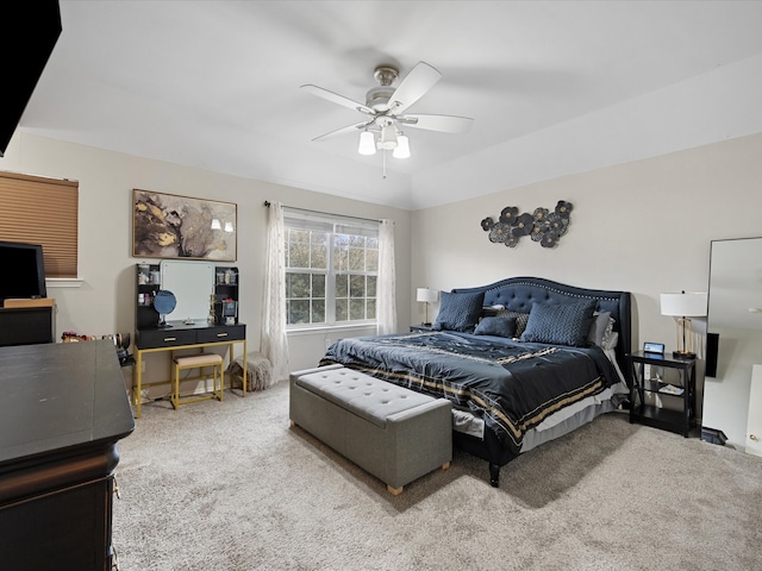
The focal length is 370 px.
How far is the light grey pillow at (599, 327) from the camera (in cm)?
363.9
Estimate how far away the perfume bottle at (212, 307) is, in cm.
410.9
